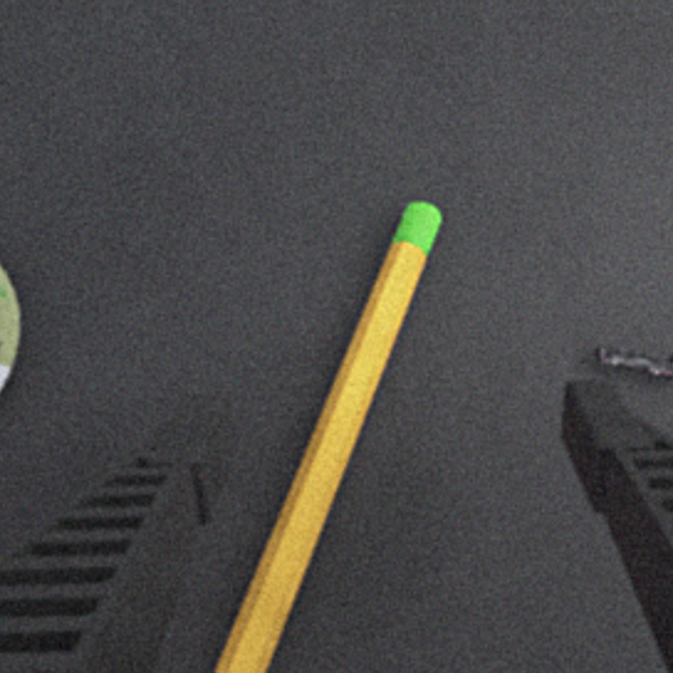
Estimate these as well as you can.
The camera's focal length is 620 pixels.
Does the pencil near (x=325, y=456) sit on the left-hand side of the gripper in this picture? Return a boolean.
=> true
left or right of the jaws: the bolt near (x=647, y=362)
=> Right!
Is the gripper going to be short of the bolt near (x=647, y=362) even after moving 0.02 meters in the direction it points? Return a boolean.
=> true
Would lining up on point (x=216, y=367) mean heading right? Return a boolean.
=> false
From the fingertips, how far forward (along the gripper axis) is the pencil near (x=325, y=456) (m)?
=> Still 0.007 meters.
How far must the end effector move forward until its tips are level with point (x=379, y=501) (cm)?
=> Roughly 0.9 centimeters.
